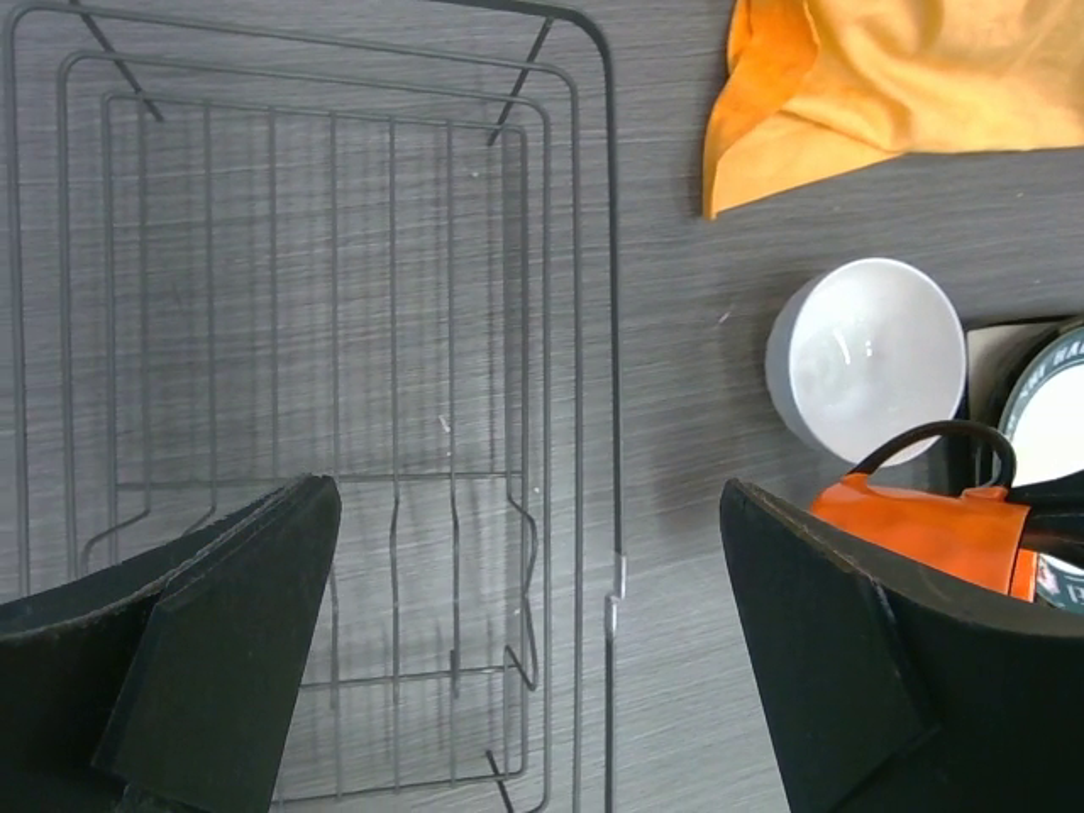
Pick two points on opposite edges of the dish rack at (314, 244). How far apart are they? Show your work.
Real size: about 32.1 cm
Opposite edges: (12, 405), (619, 405)
Size in pixels = 619 - 12 = 607 px
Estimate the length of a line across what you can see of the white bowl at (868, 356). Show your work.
Real size: about 12.0 cm
Opposite edges: (773, 399), (956, 313)
Size in pixels = sqrt((956 - 773)^2 + (399 - 313)^2) = 202 px
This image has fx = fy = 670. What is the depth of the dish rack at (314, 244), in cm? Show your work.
Distance = focal length * real size / size in pixels = 670 * 32.1 / 607 = 35.4 cm
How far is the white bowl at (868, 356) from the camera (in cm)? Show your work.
Distance = focal length * real size / size in pixels = 670 * 12.0 / 202 = 39.8 cm
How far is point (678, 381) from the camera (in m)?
0.414
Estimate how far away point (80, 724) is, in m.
0.065
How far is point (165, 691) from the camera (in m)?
0.080
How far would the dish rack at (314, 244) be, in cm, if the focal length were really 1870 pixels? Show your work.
Distance = focal length * real size / size in pixels = 1870 * 32.1 / 607 = 98.9 cm
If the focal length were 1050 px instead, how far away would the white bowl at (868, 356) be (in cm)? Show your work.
Distance = focal length * real size / size in pixels = 1050 * 12.0 / 202 = 62.4 cm
